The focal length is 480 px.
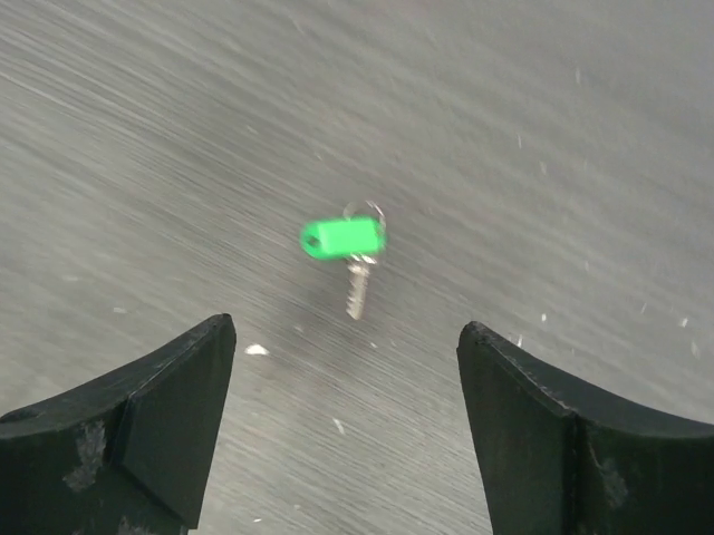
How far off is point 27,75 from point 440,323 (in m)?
0.287

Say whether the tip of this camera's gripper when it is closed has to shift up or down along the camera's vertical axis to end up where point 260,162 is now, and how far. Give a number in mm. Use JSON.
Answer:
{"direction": "up", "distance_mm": 83}

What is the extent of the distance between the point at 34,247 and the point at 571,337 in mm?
321

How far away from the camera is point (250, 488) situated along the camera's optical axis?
0.272m

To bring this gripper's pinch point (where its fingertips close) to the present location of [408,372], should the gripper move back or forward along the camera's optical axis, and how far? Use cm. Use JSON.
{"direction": "forward", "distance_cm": 13.3}

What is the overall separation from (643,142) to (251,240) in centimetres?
25.0

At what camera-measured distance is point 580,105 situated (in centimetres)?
30.1

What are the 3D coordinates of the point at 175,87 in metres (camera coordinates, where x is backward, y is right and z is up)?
(-0.289, -0.109, 0.108)

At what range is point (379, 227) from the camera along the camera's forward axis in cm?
28.6

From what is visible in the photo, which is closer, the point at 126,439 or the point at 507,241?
the point at 126,439

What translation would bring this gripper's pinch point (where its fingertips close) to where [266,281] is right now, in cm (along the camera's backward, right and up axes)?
(-13.3, -4.9, 1.2)

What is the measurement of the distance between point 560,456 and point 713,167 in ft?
1.017

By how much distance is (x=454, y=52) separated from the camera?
11.80 inches

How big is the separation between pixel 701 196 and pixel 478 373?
264mm

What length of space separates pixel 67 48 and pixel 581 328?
0.352 m

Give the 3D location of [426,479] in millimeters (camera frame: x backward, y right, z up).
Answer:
(-278, 40, -123)

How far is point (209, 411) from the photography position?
0.126 m

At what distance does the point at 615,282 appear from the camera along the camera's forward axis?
0.293m

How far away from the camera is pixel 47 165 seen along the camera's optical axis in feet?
0.922

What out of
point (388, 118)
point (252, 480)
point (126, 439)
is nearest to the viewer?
point (126, 439)

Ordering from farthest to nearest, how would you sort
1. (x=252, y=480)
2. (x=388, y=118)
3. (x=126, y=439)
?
(x=388, y=118), (x=252, y=480), (x=126, y=439)

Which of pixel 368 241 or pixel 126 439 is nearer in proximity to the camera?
pixel 126 439

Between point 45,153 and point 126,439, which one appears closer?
point 126,439

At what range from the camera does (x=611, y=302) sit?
0.292 m

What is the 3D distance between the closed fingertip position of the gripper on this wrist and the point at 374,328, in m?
0.136

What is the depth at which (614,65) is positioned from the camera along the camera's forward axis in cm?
30.5

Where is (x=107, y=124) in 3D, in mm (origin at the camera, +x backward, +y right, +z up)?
(-285, -148, 85)
